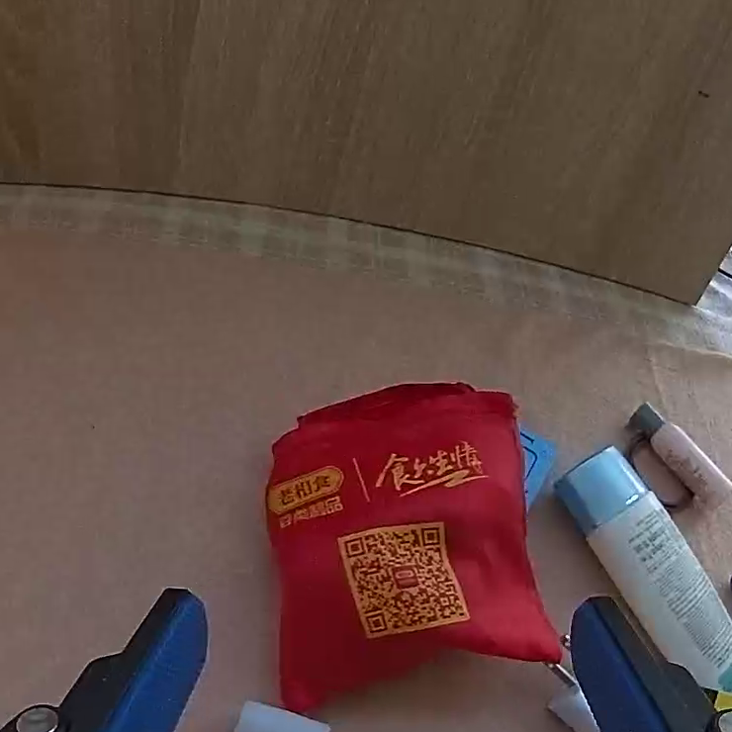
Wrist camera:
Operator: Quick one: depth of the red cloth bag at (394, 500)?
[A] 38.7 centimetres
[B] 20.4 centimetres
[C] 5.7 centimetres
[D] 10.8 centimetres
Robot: B
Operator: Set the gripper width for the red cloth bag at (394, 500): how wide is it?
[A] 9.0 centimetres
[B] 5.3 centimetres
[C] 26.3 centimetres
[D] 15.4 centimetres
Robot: A
